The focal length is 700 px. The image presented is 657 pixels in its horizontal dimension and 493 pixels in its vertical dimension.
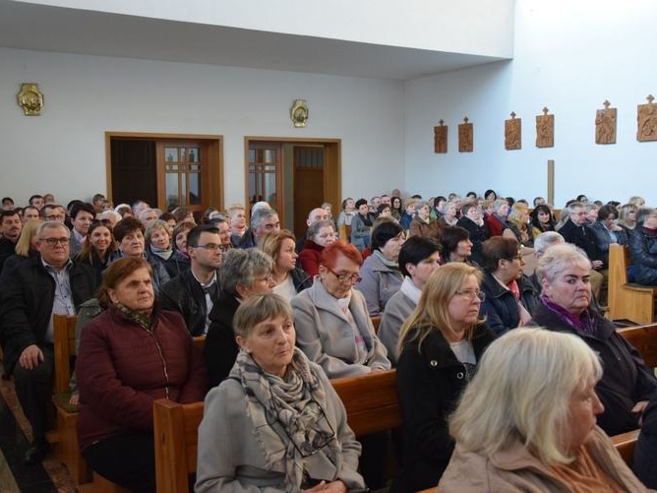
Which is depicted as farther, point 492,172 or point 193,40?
point 492,172

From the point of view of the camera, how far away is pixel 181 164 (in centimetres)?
1334

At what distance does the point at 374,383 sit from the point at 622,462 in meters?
1.08

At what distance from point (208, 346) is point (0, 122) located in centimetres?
963

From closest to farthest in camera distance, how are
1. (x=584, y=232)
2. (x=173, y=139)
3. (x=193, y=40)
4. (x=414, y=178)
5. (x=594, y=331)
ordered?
(x=594, y=331) → (x=584, y=232) → (x=193, y=40) → (x=173, y=139) → (x=414, y=178)

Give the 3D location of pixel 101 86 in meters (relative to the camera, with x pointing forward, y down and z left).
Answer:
(11.99, -2.74, 3.88)

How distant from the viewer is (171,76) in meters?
12.6

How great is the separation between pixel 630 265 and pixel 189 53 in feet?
26.0

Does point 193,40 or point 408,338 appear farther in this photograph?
point 193,40

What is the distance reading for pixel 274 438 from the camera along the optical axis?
7.30ft

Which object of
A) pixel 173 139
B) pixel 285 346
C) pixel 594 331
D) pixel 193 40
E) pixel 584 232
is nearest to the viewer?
pixel 285 346

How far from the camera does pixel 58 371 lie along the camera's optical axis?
3.70m

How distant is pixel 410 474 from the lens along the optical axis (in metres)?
2.55

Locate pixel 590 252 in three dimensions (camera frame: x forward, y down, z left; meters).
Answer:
(8.54, 0.07, -3.19)

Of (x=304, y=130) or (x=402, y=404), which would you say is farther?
(x=304, y=130)

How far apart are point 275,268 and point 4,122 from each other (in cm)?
884

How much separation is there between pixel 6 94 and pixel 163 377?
975 centimetres

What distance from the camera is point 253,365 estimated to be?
89.7 inches

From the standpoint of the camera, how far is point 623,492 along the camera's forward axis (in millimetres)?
1724

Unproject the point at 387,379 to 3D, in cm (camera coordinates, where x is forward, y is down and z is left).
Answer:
(274, 52, -23)

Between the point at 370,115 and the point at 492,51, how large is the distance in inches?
125

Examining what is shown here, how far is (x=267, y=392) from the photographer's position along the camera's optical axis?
224 centimetres

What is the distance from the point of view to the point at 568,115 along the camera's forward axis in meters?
12.2
